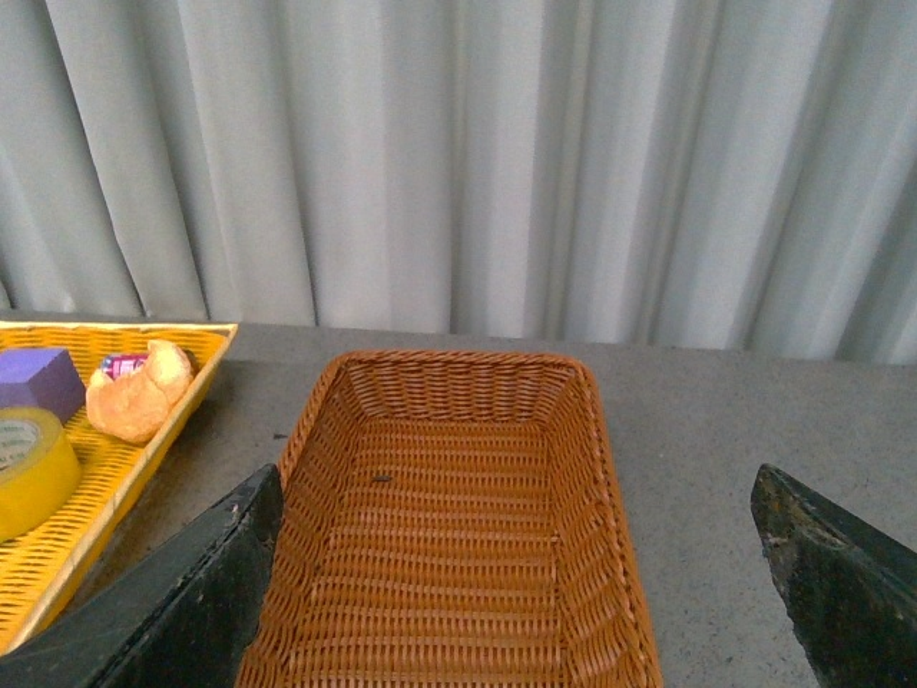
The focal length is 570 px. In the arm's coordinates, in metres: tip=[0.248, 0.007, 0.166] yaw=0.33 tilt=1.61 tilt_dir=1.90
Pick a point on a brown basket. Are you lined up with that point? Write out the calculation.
Brown basket: pixel (431, 363)
Spot straight below the gripper: below the image
Offset right in the image ≈ -0.038 m
Offset up in the image ≈ 0.384 m
Image right, in the arm's axes = (cos(yaw), sin(yaw)) = (cos(0.33), sin(0.33)) = (0.946, 0.324)
Image up, in the arm's axes = (-sin(yaw), cos(yaw)) = (-0.324, 0.946)
Move = offset right · image right + offset up · image up = -0.038 · (0.946, 0.324) + 0.384 · (-0.324, 0.946) = (-0.160, 0.351) m
Target = tip + move = (0.248, 0.007) + (-0.160, 0.351) = (0.088, 0.358) m
Length of the move = √((-0.160)² + 0.351²) = 0.386 m
Lined up (within 0.02 m)? 0.386 ≥ 0.02, so no
